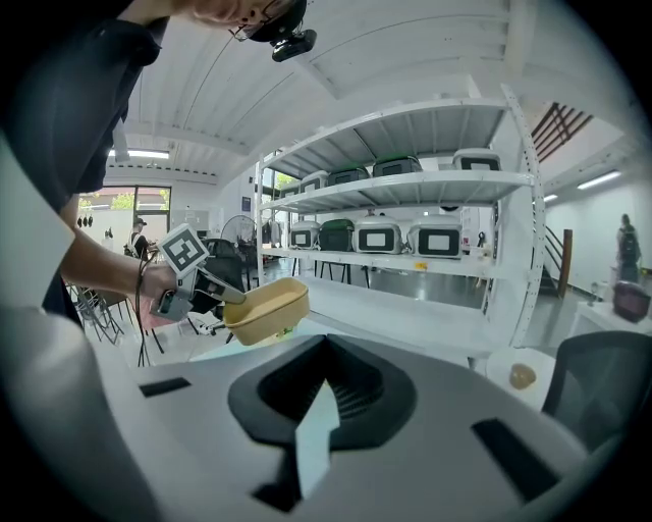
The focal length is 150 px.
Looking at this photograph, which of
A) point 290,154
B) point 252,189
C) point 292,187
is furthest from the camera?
point 252,189

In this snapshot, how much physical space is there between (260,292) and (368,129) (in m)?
1.146

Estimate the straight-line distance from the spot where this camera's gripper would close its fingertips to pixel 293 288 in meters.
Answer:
0.263

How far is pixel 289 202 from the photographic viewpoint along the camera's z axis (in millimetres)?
1117

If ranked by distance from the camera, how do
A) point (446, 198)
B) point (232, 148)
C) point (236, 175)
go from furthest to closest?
point (236, 175), point (232, 148), point (446, 198)

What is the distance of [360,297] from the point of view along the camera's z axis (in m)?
1.297

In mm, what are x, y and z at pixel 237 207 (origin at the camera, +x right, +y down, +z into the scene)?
(-2696, -1523, 4135)

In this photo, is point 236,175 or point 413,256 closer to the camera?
point 413,256

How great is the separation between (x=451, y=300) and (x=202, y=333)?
3777 millimetres

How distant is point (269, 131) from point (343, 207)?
1.963 m

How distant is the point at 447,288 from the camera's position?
2659 mm

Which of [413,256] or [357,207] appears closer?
[413,256]

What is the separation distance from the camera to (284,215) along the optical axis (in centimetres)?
556.8

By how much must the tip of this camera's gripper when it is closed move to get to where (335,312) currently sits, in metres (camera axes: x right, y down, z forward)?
(0.067, 0.329, 0.925)

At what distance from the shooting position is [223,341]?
1.432m

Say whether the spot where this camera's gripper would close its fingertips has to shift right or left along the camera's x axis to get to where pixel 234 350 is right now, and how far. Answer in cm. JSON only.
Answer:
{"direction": "left", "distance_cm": 40.0}

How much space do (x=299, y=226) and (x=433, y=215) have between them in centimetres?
103.2

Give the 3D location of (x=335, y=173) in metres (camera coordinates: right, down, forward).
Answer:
(0.064, -0.618, 1.044)

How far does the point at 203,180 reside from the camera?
314.9 centimetres

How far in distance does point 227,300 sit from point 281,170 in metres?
1.611

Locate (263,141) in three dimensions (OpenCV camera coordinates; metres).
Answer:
(-1.083, -1.985, 2.127)

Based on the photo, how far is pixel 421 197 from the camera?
3.218 ft

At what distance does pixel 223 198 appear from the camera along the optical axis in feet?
12.282

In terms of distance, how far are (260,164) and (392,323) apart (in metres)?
1.779

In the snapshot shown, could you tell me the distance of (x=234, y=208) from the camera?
405.6 centimetres

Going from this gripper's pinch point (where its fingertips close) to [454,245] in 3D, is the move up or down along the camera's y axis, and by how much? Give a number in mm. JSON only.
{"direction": "up", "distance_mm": 123}

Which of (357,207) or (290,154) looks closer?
(290,154)
